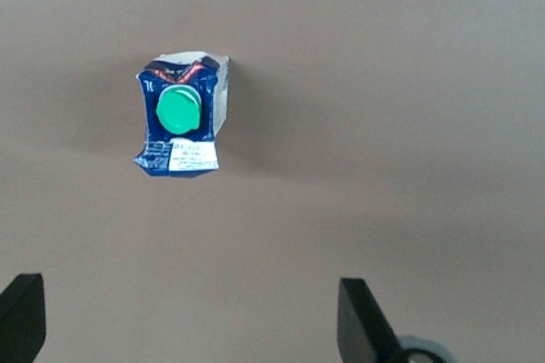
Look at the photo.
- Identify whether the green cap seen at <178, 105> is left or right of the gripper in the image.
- Left.
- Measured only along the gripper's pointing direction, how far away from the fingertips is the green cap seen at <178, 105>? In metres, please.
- Approximately 0.186 metres.
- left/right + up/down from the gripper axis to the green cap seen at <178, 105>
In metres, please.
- Left by 0.022 metres, then up by 0.040 metres.
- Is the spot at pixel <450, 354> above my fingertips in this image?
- No.
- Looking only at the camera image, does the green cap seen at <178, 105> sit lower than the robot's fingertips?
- No.
